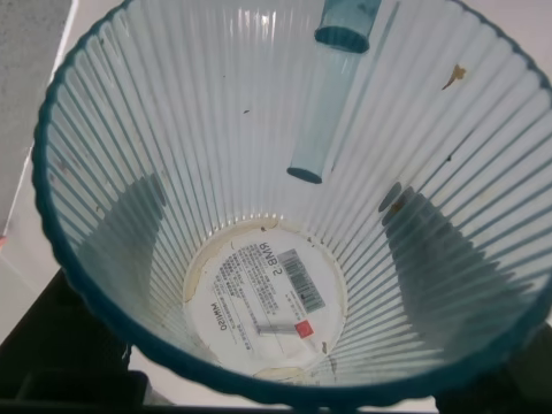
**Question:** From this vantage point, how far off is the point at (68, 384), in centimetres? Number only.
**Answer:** 5.9

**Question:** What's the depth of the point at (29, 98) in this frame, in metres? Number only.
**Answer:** 0.358

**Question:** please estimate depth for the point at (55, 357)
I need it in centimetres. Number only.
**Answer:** 6.6

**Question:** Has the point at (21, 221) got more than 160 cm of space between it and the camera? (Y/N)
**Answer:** N

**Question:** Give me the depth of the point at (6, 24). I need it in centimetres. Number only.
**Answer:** 23.7

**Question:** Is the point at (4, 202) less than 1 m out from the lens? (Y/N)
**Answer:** Y

